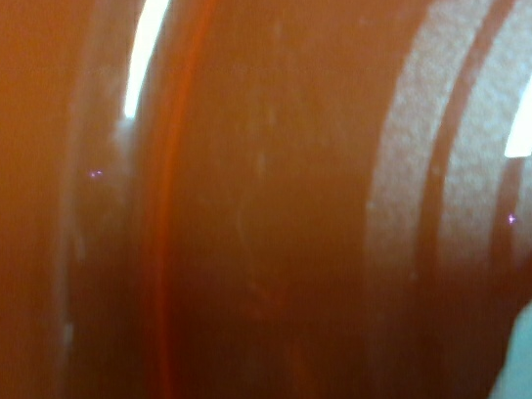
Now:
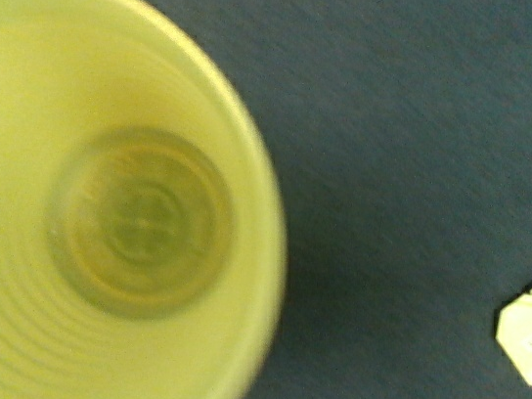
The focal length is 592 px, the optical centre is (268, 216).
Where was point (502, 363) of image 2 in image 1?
out of view
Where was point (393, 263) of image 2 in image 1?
out of view
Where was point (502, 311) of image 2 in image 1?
out of view
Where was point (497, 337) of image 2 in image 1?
out of view
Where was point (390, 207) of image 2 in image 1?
out of view
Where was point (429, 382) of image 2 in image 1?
out of view
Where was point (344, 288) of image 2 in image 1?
out of view
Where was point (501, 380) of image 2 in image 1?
out of view
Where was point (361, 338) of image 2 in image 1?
out of view
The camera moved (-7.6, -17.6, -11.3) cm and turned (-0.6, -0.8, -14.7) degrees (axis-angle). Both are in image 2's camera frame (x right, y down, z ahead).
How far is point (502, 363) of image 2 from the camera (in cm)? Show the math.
Same point in image 1: out of view, so can't triangulate
Depth by eye ≈ 17.1 cm
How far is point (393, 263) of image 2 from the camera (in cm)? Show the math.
Same point in image 1: out of view, so can't triangulate
Depth by eye ≈ 17.2 cm
